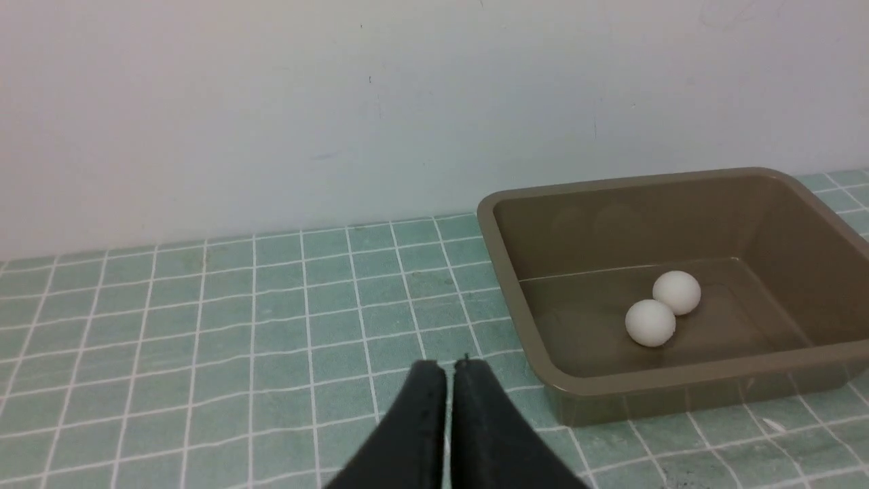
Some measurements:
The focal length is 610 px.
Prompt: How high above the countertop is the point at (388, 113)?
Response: Its height is 4.9 inches.

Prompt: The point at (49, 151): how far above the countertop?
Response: Its height is 4.5 inches.

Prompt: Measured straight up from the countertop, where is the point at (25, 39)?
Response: Its height is 8.6 inches.

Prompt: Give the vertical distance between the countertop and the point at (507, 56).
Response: It's 6.8 inches up.

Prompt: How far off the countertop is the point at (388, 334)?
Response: Its height is 0.0 inches.

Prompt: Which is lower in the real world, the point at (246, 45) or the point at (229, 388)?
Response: It's the point at (229, 388).

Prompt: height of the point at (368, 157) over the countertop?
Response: Its height is 3.0 inches.

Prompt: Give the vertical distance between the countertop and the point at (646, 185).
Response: Its height is 3.6 inches.

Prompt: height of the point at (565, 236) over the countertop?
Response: It's 1.8 inches up.

